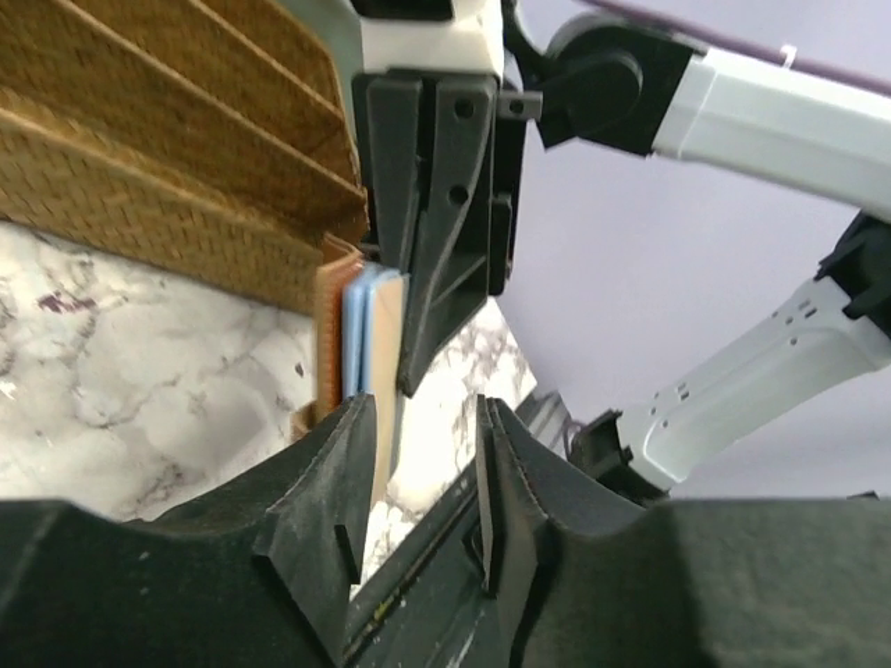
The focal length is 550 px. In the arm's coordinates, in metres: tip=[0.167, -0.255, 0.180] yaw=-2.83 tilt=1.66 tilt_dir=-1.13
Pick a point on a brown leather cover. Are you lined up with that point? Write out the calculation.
Brown leather cover: pixel (329, 383)
Going straight down, the gripper lands at: (90, 577)
Offset right in the picture ≈ -0.012 m (measured parallel to the ground, though from here the point appears right of the landing spot)
Offset up in the picture ≈ 0.018 m
Picture right, in the arm's axes = (cos(yaw), sin(yaw)) = (cos(-2.83), sin(-2.83)) = (-0.952, -0.307)
Picture up, in the arm's axes = (-sin(yaw), cos(yaw)) = (0.307, -0.952)
Move = offset right · picture right + offset up · picture up = -0.012 · (-0.952, -0.307) + 0.018 · (0.307, -0.952) = (0.017, -0.013) m
Target = tip + move = (0.167, -0.255) + (0.017, -0.013) = (0.184, -0.268) m
Distance to move = √(0.017² + (-0.013)²) = 0.021 m
Lined up (within 0.02 m)? 0.021 ≥ 0.02, so no
